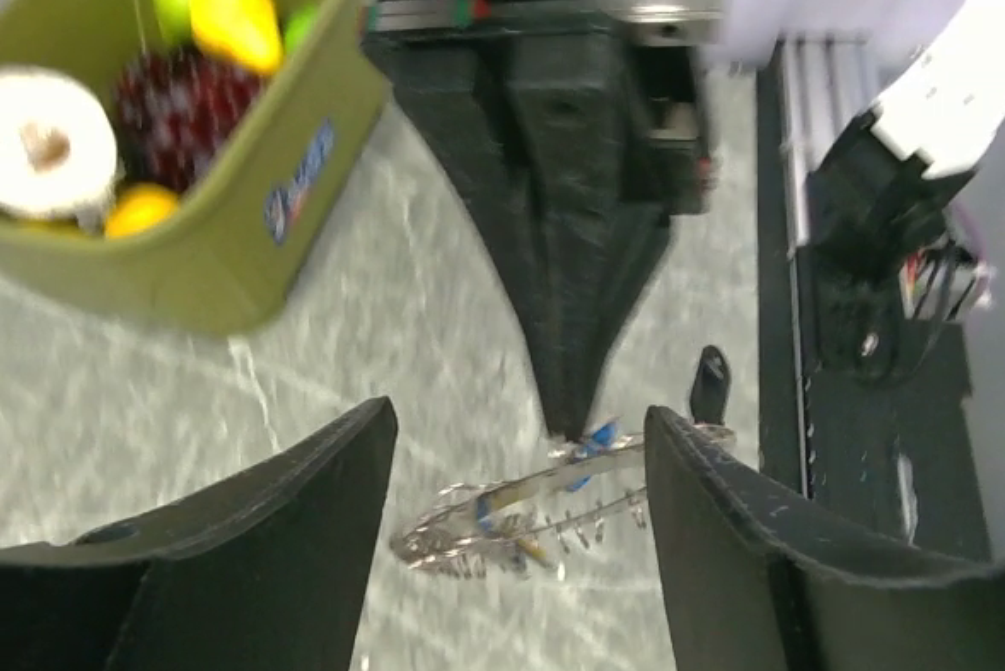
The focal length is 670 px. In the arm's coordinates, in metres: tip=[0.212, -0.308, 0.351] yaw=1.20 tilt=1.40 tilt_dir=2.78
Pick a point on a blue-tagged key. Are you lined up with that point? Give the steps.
Blue-tagged key: at (592, 449)
Spot straight below the gripper: (571, 617)
Error right in the image ≈ 0.016 m
Error up in the image ≈ 0.021 m
Image right, in the arm's axes = (cos(yaw), sin(yaw)) = (cos(1.20), sin(1.20)) = (0.362, 0.932)
Image up, in the arm's axes = (-sin(yaw), cos(yaw)) = (-0.932, 0.362)
Move = error right × image right + error up × image up = 0.016 × (0.362, 0.932) + 0.021 × (-0.932, 0.362) = (-0.014, 0.023) m
New position = tip + move = (0.212, -0.308) + (-0.014, 0.023) = (0.198, -0.285) m
Distance to move = √((-0.014)² + 0.023²) = 0.027 m
Lined up (within 0.02 m)? 0.027 ≥ 0.02, so no
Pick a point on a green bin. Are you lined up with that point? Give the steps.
Green bin: at (210, 270)
Spot straight below the gripper: (571, 617)
Error right in the image ≈ -0.252 m
Error up in the image ≈ 0.214 m
Image right, in the arm's axes = (cos(yaw), sin(yaw)) = (cos(1.20), sin(1.20)) = (0.362, 0.932)
Image up, in the arm's axes = (-sin(yaw), cos(yaw)) = (-0.932, 0.362)
Move = error right × image right + error up × image up = -0.252 × (0.362, 0.932) + 0.214 × (-0.932, 0.362) = (-0.291, -0.157) m
New position = tip + move = (0.212, -0.308) + (-0.291, -0.157) = (-0.079, -0.465) m
Distance to move = √((-0.291)² + (-0.157)²) = 0.331 m
Lined up (within 0.02 m)? 0.331 ≥ 0.02, so no
